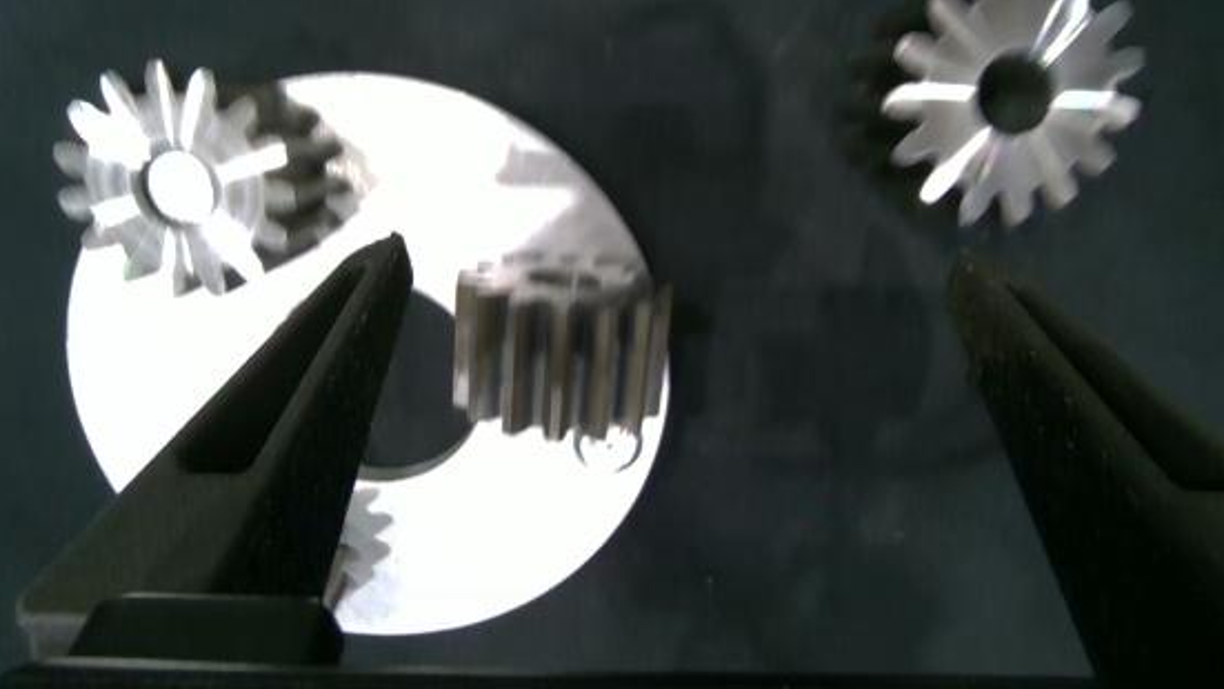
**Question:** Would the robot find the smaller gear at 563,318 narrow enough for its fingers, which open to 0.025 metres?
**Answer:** No

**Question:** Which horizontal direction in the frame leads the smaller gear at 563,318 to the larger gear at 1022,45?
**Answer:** Right

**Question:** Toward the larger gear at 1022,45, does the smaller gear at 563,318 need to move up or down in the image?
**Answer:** Up

